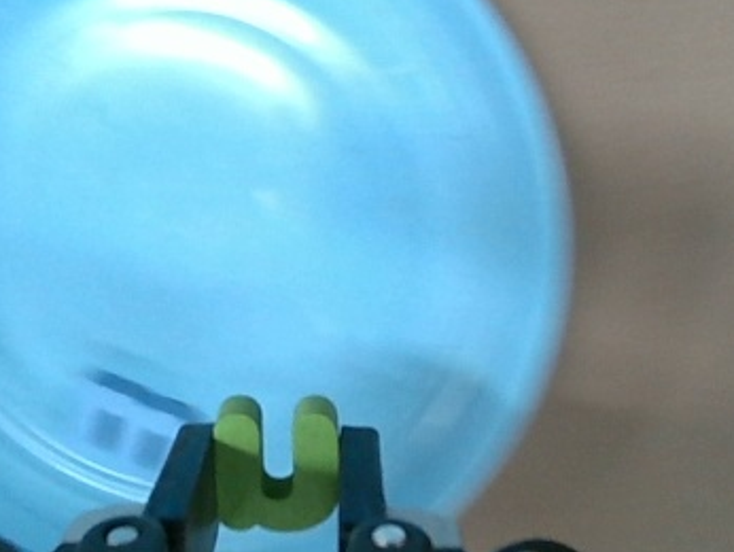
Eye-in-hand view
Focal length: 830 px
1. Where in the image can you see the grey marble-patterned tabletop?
Not in view
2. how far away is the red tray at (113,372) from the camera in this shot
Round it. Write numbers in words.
Not in frame
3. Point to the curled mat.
No curled mat in view
4. What's the depth to pixel (115,285)? Round it. Write numbers in words.
Twenty-three centimetres
5. Length of the straight line joining the sky blue plate at (175,187) and pixel (414,478)? Round it. Write numbers in words.
Ten centimetres
